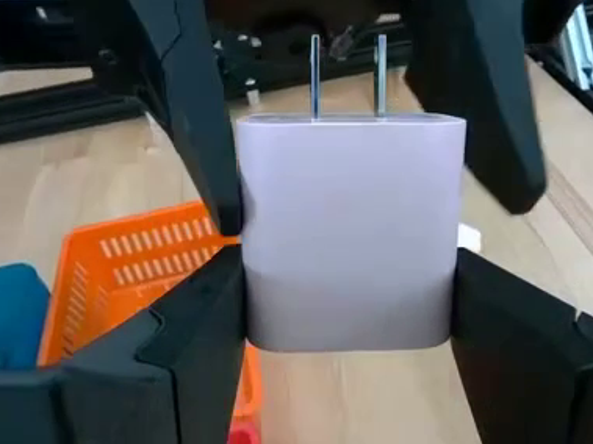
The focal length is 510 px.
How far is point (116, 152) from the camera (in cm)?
49.3
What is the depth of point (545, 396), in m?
0.067
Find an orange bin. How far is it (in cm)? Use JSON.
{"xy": [127, 258], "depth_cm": 34.8}
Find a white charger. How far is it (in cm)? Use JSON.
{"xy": [352, 177], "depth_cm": 8.7}
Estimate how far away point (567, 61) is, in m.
0.497
